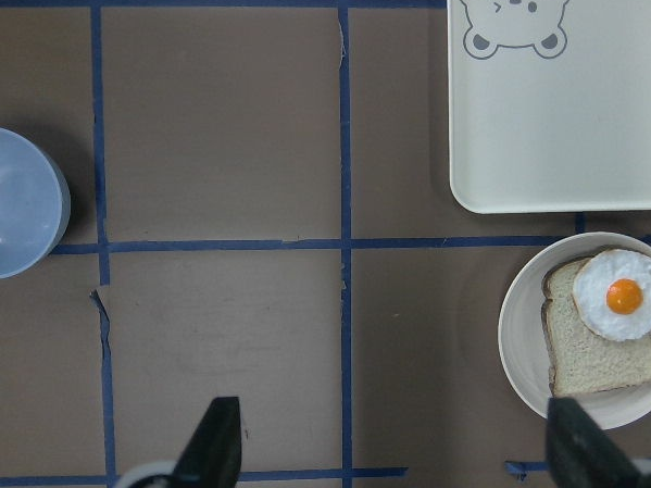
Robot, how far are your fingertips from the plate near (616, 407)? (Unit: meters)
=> 0.450 meters
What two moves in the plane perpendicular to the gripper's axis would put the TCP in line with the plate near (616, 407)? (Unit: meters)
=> right by 0.254 meters, then down by 0.161 meters
